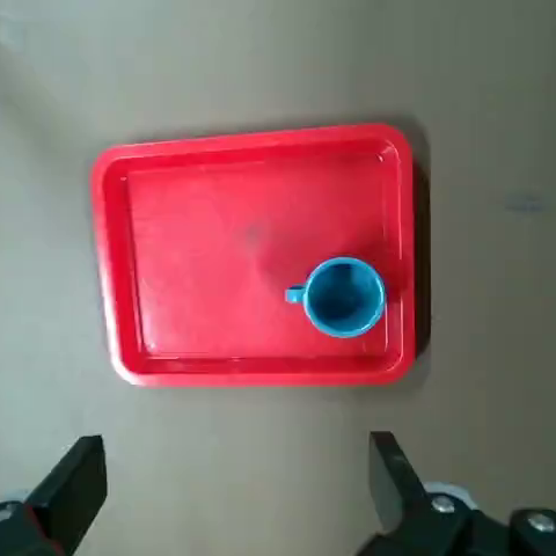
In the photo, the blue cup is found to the right of the gripper.
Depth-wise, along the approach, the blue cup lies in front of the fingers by 33.5 cm.
